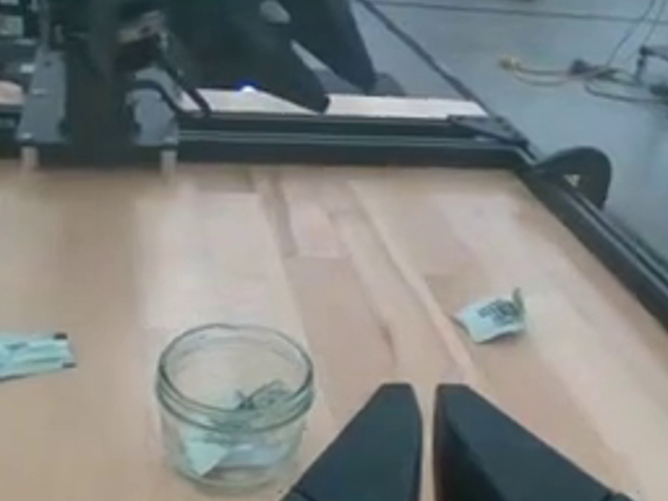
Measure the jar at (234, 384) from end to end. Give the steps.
Actual size ≈ 7.7 cm
Opposite edges: (234, 327), (234, 489)
Size in the image = 489 − 327 = 162 px
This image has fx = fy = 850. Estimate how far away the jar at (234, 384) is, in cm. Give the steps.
Distance from the camera = focal length × actual size / size in the image = 850 × 7.7 / 162 = 40.4 cm
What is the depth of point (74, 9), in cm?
60.7
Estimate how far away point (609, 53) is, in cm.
449.9
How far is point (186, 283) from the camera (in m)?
0.541
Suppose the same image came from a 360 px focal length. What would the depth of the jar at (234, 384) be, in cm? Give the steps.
Distance from the camera = focal length × actual size / size in the image = 360 × 7.7 / 162 = 17.1 cm
